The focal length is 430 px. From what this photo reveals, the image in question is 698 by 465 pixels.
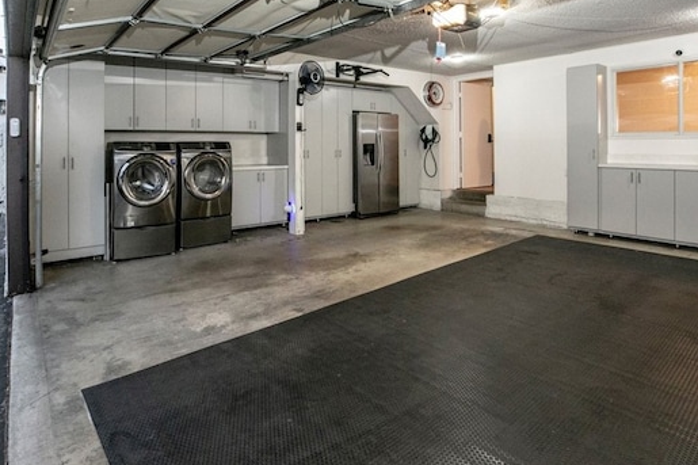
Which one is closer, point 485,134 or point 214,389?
point 214,389

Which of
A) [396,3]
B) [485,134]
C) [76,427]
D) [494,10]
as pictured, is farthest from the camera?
[485,134]

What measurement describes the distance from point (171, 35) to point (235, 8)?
3.80ft

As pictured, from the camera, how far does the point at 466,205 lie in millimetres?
8308

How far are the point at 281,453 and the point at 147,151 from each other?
4.10 meters

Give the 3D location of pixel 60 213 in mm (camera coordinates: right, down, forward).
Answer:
(-3194, -213, 4660)

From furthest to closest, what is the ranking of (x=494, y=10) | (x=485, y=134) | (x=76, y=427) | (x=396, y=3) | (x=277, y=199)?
(x=485, y=134) → (x=277, y=199) → (x=494, y=10) → (x=396, y=3) → (x=76, y=427)

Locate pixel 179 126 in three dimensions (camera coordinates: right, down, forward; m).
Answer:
(-2.31, -1.45, 5.77)

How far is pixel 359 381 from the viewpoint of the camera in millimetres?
2400

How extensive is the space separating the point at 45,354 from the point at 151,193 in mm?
2676

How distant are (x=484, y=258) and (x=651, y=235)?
2490mm

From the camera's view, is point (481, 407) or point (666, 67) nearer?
point (481, 407)

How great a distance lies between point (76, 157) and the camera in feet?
15.3

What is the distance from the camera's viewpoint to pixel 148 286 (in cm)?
401

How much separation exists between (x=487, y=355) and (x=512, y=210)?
17.7ft

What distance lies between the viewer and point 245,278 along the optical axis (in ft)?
14.1

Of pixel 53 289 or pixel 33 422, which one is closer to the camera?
pixel 33 422

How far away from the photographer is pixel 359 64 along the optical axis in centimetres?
719

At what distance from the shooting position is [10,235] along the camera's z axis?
12.0ft

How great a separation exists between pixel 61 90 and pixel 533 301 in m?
5.11

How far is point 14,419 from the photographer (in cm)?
205

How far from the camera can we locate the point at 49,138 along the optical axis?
450cm

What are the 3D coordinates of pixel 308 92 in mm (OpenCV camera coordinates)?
(-605, -2066, 6290)
